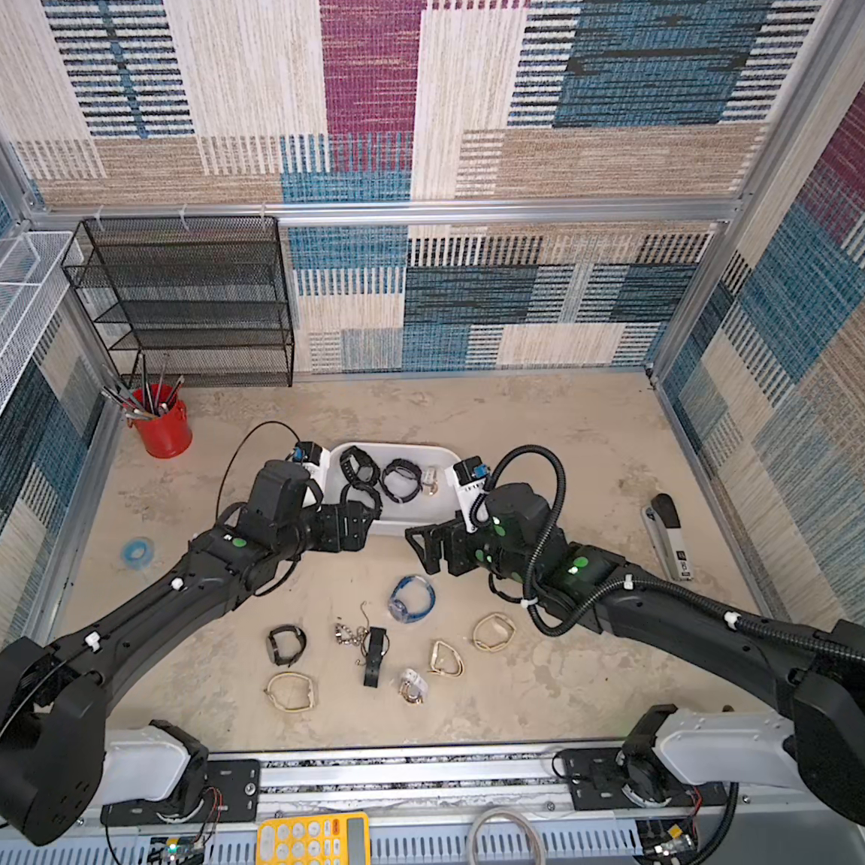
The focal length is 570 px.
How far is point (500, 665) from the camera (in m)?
0.857
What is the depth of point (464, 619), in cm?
89.0
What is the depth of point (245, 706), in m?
0.820
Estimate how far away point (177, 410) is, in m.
1.045
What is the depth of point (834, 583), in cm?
81.5
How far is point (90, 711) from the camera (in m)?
0.412
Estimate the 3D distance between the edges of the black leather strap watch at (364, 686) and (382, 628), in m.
0.089
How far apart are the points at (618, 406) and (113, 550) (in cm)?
101.6
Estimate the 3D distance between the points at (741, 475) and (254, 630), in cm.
88.2
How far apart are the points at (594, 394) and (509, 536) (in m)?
0.682
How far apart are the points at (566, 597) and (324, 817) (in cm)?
43.1
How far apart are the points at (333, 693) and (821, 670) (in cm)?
58.9
